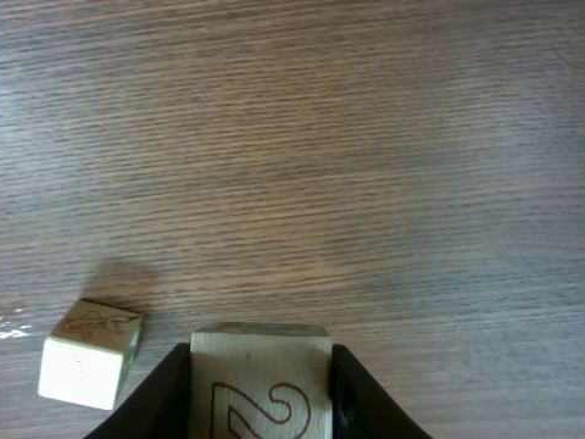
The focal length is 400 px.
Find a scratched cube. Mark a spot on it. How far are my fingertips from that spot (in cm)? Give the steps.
Where the fingertips would meet: at (261, 363), depth ~ 9.5 cm
Scratched cube: at (90, 342), depth ~ 15.3 cm
Ahead = object depth - fingertip depth = 15.3 - 9.5 = 5.8 cm
Right of the fingertips ~ -6.7 cm
Down from the fingertips ~ 1.3 cm
Straight-line distance = sqrt(ahead**2 + right**2 + down**2) = sqrt(5.8**2 + (-6.7)**2 + 1.3**2) = 9.0 cm
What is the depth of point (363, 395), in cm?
6.8
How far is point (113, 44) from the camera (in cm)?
14.5
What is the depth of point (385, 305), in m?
0.180
